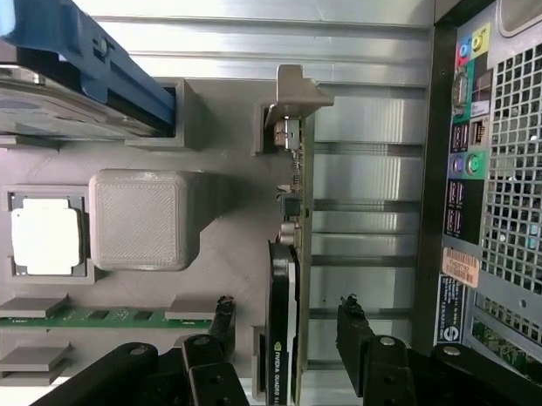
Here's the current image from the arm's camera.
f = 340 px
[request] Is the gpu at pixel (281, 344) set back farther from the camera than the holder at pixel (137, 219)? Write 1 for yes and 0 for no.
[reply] 1
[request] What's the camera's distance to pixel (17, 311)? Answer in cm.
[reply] About 21.3 cm.
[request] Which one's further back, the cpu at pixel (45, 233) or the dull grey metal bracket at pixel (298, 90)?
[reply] The cpu.
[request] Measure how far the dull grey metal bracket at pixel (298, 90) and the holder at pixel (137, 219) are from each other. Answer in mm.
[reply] About 64 mm.
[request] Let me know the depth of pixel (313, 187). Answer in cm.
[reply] About 24.1 cm.
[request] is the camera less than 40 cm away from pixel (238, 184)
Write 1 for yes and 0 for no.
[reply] 1
